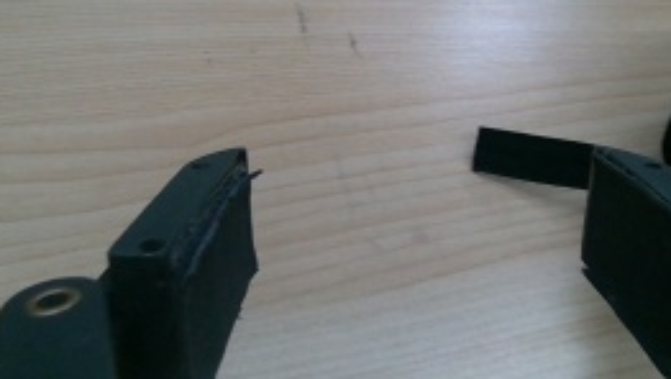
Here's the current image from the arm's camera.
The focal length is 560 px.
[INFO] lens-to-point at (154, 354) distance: 3 in
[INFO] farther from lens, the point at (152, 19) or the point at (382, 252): the point at (152, 19)
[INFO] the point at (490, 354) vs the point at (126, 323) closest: the point at (126, 323)
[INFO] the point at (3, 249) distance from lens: 7 in
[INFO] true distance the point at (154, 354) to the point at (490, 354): 5 in
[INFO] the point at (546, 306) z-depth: 7 in
